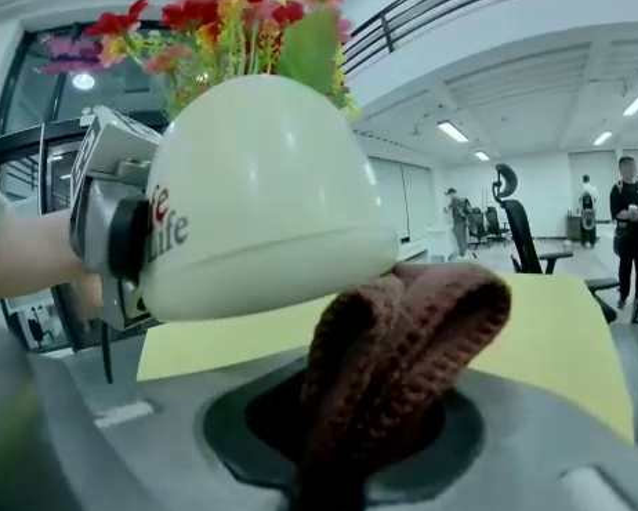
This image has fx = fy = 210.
- Which is the more faraway one, the spot at x=211, y=365 or the spot at x=361, y=100? Reply in plain English.
- Given the spot at x=211, y=365 and the spot at x=361, y=100, the farther one from the lens is the spot at x=361, y=100.
- State how much farther from the camera the spot at x=398, y=58 is than the spot at x=485, y=366. Reply in plain English.
- How much farther the spot at x=398, y=58 is than the spot at x=485, y=366 from the camera: 1.3 m.
- More than 6.5 m between the camera and the spot at x=365, y=122?
- No.
